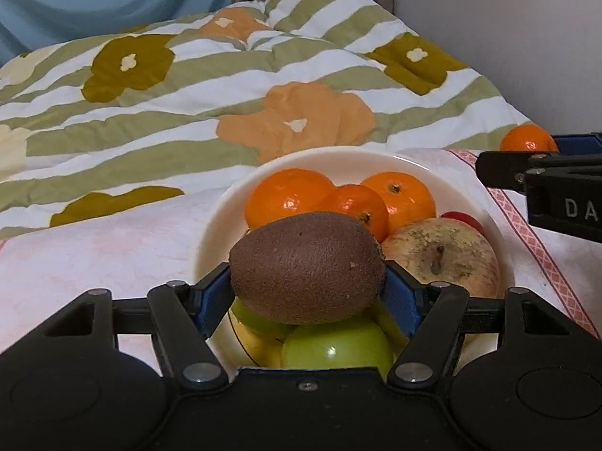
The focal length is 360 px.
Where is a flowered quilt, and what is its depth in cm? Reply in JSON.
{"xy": [98, 126], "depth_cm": 63.5}
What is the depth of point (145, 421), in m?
0.045
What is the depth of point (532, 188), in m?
0.109
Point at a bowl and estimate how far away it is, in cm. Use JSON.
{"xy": [347, 165], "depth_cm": 27.1}
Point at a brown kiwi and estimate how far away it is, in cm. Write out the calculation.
Position in the image: (314, 267)
Edge pixels: (231, 278), (383, 260)
Size in pixels = sqrt((383 - 231)^2 + (278 - 260)^2) = 153 px
True size: about 5.9 cm
Distance = focal length * true size / size in pixels = 360 * 5.9 / 153 = 13.9 cm
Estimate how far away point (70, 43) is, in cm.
82.3
